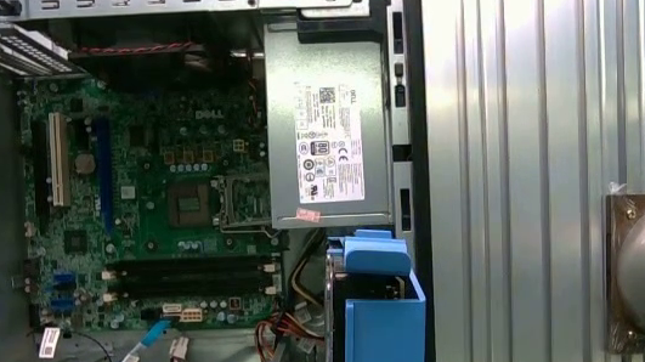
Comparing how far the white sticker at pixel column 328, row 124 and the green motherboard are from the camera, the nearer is the white sticker.
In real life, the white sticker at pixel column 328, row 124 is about 7.7 cm long.
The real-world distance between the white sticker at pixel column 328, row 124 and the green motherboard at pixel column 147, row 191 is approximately 22.5 cm.
